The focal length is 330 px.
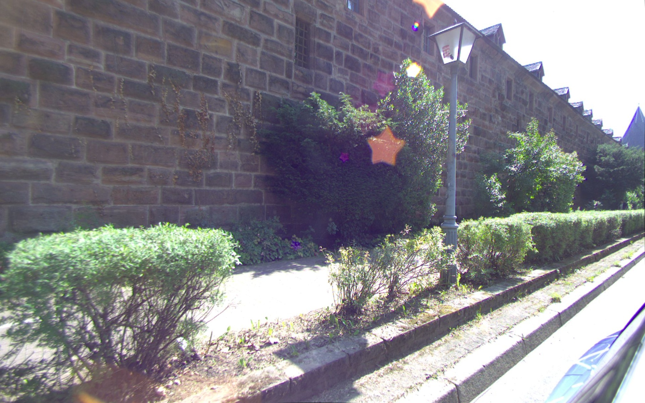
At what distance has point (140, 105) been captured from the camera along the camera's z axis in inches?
254

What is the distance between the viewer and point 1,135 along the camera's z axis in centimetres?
516

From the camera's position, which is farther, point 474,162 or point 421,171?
point 474,162

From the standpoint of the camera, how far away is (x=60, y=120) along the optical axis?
5.65m

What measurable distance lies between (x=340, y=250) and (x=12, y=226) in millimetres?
6231

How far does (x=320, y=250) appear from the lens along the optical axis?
7992mm

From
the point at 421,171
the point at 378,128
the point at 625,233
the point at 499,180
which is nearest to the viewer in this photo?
the point at 378,128

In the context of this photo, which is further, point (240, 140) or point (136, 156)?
point (240, 140)

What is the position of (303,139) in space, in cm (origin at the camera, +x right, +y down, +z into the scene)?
(-34, -127, 760)

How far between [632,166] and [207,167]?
35540 mm

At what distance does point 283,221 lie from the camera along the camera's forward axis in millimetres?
8714

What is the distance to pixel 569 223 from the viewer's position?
6580 mm

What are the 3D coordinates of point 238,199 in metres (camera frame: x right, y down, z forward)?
(-1.88, 0.03, 7.82)

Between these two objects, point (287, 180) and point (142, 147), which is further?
point (287, 180)

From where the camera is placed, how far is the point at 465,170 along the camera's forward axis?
605 inches

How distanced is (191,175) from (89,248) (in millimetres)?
2515

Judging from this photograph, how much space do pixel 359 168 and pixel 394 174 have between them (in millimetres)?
1224

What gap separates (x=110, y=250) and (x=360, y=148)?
5956mm

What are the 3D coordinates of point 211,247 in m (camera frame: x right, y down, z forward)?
(-1.94, 0.86, 6.07)

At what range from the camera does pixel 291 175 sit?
7877 millimetres

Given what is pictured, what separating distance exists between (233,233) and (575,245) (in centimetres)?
762

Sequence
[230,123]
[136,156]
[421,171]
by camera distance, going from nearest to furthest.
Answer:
[136,156]
[230,123]
[421,171]

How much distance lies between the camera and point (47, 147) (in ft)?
18.1
